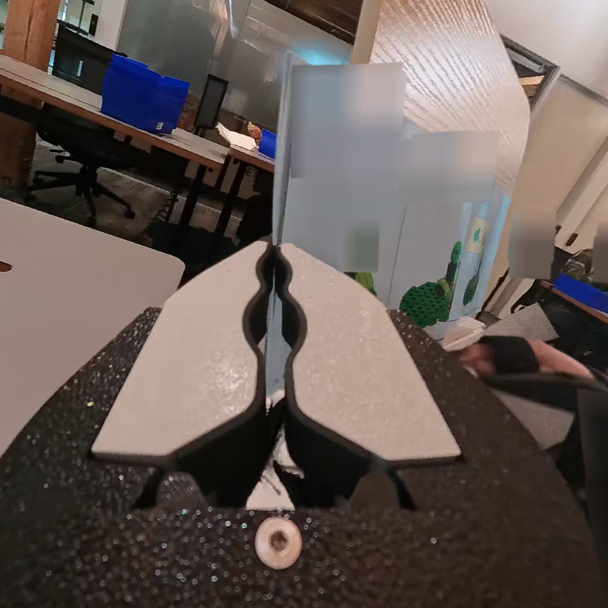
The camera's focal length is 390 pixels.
What is the distance between the camera and the spot at x=487, y=345?
A) 16 cm B) 25 cm C) 41 cm
Answer: B
What is the distance between the camera and the spot at x=493, y=5?
A) 328 cm B) 520 cm
Answer: A
What is the distance between the camera and the spot at x=108, y=338?
A) 33 cm B) 22 cm
Answer: A
What is the distance between the camera and the spot at x=267, y=464?
A) 319 cm B) 32 cm C) 147 cm D) 68 cm
Answer: B
